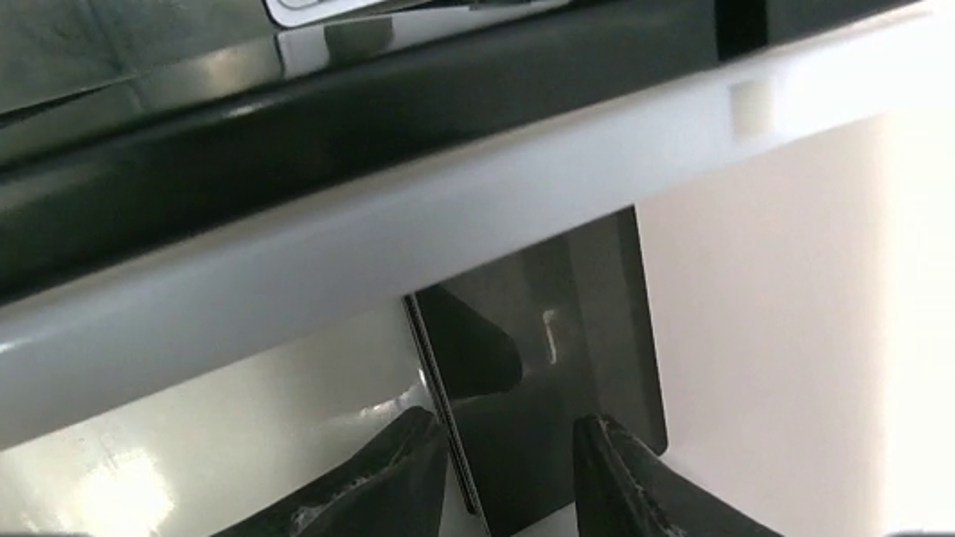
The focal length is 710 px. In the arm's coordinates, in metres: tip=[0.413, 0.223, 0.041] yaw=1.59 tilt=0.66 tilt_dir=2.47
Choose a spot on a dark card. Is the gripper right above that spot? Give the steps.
Dark card: pixel (554, 356)
Where the gripper would land: (486, 397)
Offset right in the image ≈ 0.016 m
Offset up in the image ≈ 0.007 m
Image right, in the arm's axes = (cos(yaw), sin(yaw)) = (cos(1.59), sin(1.59)) = (-0.019, 1.000)
Image up, in the arm's axes = (-sin(yaw), cos(yaw)) = (-1.000, -0.019)
Move = offset right × image right + offset up × image up = 0.016 × (-0.019, 1.000) + 0.007 × (-1.000, -0.019) = (-0.007, 0.016) m
Goal = tip + move = (0.413, 0.223) + (-0.007, 0.016) = (0.406, 0.239) m
Distance to move = √((-0.007)² + 0.016²) = 0.017 m
Lined up (within 0.02 m)? 0.017 < 0.02, so yes
